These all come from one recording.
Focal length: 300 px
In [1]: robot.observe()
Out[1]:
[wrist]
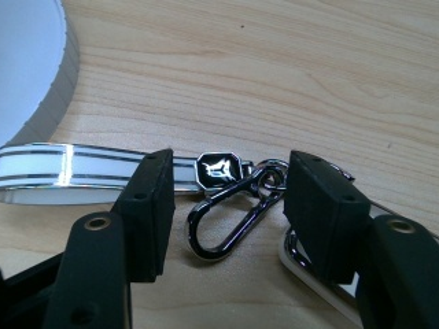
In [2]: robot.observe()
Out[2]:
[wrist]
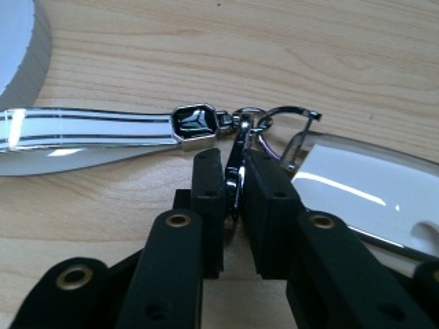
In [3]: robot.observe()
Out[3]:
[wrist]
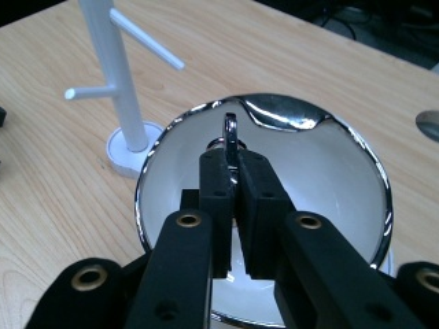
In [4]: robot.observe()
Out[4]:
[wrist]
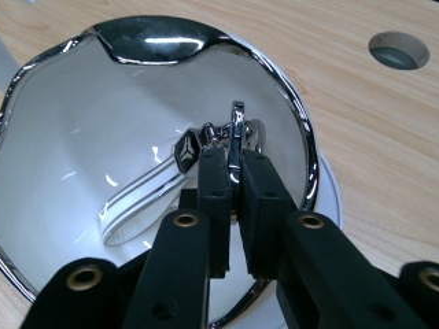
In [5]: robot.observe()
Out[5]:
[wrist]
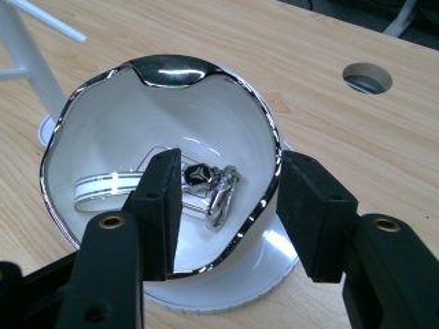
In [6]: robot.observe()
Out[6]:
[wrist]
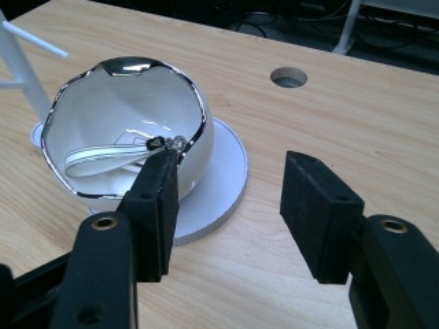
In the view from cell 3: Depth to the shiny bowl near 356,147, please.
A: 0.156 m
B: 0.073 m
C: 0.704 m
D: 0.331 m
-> A
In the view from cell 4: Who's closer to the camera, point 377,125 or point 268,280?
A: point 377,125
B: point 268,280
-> B
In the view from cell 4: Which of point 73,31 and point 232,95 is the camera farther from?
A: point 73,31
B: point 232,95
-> A
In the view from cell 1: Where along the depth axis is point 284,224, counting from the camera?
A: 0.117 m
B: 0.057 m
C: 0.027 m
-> A
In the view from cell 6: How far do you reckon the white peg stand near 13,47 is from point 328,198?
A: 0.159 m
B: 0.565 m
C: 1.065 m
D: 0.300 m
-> D
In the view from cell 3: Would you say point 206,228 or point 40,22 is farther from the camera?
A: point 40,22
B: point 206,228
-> A
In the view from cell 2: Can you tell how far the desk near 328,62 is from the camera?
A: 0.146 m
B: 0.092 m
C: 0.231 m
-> A
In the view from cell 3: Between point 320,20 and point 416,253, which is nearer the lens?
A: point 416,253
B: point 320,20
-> A
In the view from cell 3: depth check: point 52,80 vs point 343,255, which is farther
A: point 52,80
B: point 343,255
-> A
